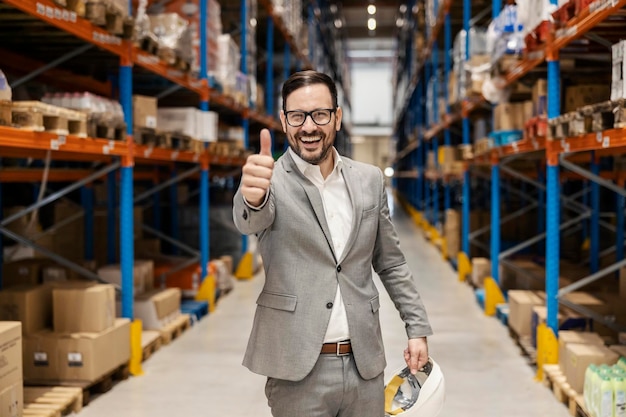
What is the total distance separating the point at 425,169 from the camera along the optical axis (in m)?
17.5

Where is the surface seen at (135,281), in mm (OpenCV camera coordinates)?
(-1594, 655, 6379)

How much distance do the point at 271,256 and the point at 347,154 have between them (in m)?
29.9

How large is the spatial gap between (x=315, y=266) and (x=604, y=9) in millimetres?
2595

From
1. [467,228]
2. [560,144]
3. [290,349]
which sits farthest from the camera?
[467,228]

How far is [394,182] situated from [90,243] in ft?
102

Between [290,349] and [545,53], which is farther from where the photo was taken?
[545,53]

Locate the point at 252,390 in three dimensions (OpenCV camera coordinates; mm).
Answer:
(-418, 1258, 4910)

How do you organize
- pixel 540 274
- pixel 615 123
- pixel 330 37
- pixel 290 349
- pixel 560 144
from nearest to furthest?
pixel 290 349 < pixel 615 123 < pixel 560 144 < pixel 540 274 < pixel 330 37

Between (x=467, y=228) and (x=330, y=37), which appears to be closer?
(x=467, y=228)

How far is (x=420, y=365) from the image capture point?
8.02 feet

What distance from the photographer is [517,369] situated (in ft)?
17.7

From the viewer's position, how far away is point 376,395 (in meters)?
2.32

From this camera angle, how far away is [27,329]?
4.63 metres

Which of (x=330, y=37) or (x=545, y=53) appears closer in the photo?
(x=545, y=53)

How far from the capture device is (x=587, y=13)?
13.9 ft

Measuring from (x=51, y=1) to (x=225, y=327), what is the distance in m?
3.79

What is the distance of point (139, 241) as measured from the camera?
837 centimetres

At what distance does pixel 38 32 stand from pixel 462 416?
3.75 metres

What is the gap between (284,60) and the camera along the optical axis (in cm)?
1321

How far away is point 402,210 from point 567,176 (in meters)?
19.3

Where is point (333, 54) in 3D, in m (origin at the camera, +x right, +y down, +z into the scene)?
(0.67, -5.03, 23.20)

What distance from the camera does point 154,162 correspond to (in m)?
8.65
